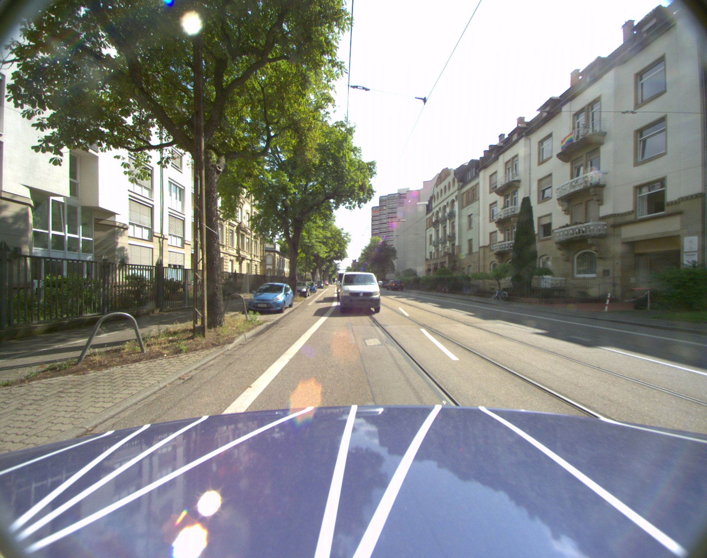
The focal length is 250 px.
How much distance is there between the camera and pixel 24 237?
35.0 feet

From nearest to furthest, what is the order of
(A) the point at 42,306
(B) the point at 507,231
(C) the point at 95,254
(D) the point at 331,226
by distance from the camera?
(A) the point at 42,306 → (C) the point at 95,254 → (B) the point at 507,231 → (D) the point at 331,226

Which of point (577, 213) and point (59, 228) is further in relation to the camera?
point (577, 213)

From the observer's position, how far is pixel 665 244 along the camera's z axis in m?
14.5

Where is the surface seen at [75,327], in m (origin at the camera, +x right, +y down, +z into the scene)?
(-8.02, 1.30, 7.14)

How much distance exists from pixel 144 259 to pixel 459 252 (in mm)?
36284

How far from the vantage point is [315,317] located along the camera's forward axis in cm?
1165

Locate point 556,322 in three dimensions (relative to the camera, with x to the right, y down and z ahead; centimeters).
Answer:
(840, 169, 1034)

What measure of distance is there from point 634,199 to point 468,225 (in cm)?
2007

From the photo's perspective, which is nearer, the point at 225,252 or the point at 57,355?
the point at 57,355

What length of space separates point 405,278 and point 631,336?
38.6m

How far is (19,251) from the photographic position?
10429 mm

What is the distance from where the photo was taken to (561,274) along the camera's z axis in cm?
2049

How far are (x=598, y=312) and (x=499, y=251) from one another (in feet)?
51.3

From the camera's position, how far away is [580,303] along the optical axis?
52.1ft

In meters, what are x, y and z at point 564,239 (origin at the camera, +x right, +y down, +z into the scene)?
(15.78, -3.18, 18.68)

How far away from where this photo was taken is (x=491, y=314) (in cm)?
1265

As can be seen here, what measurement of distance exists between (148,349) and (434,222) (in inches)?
1797

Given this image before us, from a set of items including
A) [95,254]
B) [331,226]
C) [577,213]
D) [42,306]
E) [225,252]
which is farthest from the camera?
[331,226]

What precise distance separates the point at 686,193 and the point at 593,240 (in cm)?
443

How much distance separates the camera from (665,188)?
46.1 feet

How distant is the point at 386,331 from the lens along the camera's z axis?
8.03 metres

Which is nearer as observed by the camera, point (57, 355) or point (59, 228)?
point (57, 355)
